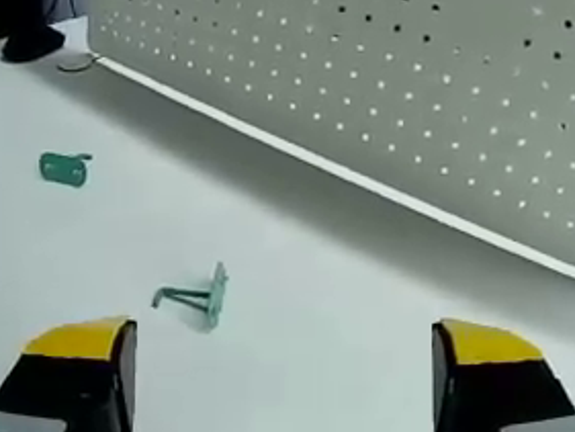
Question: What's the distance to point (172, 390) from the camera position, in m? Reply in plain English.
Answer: In this image, the depth of point (172, 390) is roughly 0.225m.

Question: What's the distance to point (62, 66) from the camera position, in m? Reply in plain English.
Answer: In this image, the depth of point (62, 66) is roughly 0.484m.

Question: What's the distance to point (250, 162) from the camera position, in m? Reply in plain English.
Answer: In this image, the depth of point (250, 162) is roughly 0.405m.

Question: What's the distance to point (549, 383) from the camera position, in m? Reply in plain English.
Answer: In this image, the depth of point (549, 383) is roughly 0.074m.

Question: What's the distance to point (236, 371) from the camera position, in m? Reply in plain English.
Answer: In this image, the depth of point (236, 371) is roughly 0.244m.

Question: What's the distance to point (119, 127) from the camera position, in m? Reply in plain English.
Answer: In this image, the depth of point (119, 127) is roughly 0.408m.

